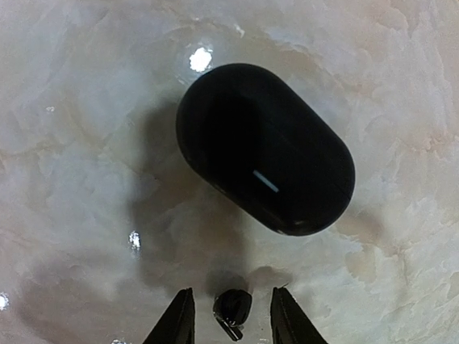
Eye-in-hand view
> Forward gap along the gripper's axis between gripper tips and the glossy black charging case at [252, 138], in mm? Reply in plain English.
The gripper's remaining advance to be level with the glossy black charging case is 10 mm.
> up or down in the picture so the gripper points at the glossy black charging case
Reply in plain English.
Seen from the hand camera, aiming at the glossy black charging case calls for a shift up.
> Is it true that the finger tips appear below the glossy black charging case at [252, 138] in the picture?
Yes.
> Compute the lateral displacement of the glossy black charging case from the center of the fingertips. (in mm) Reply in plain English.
Lining my fingers up with the glossy black charging case takes a sideways move of 5 mm to the right.
